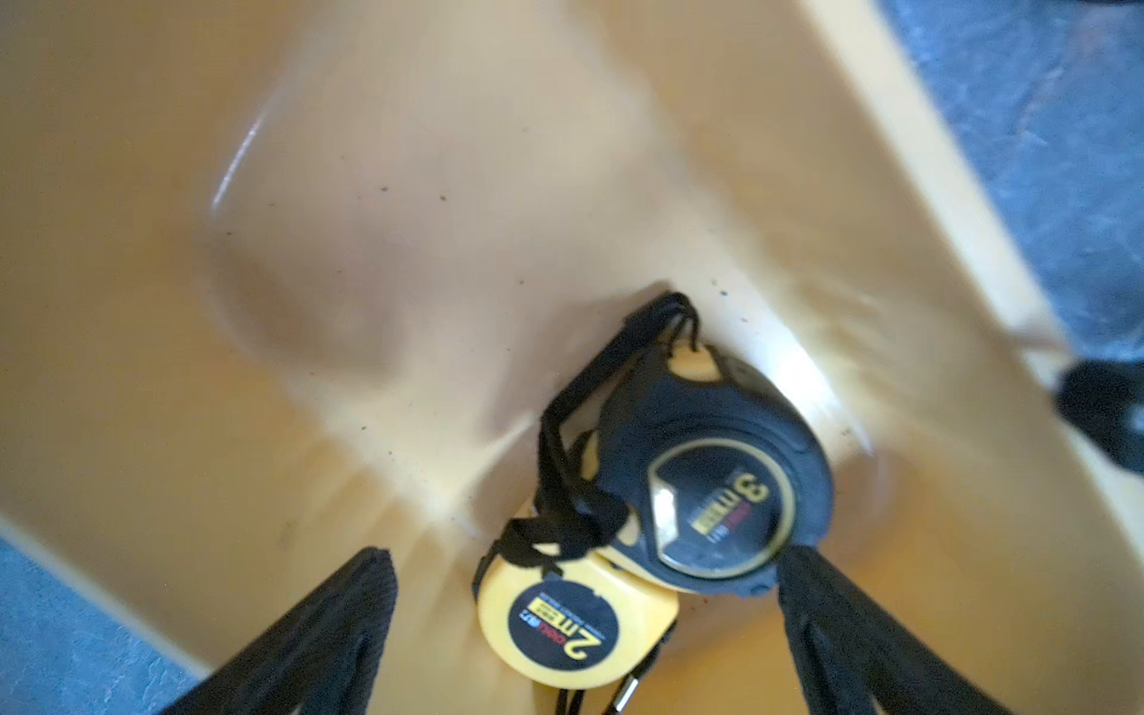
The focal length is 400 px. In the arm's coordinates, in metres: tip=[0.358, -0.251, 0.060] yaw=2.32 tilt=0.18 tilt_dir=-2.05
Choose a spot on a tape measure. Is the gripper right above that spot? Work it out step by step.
Tape measure: at (677, 495)
Where the gripper would land: (577, 540)
Error right in the image ≈ 0.026 m
Error up in the image ≈ 0.014 m
Image right, in the arm's axes = (cos(yaw), sin(yaw)) = (cos(2.32), sin(2.32)) = (-0.681, 0.732)
Image up, in the arm's axes = (-sin(yaw), cos(yaw)) = (-0.732, -0.681)
Move = error right × image right + error up × image up = 0.026 × (-0.681, 0.732) + 0.014 × (-0.732, -0.681) = (-0.028, 0.009) m
New position = tip + move = (0.358, -0.251) + (-0.028, 0.009) = (0.330, -0.242) m
Length of the move = √((-0.028)² + 0.009²) = 0.029 m
Lined up (within 0.02 m)? 0.029 ≥ 0.02, so no
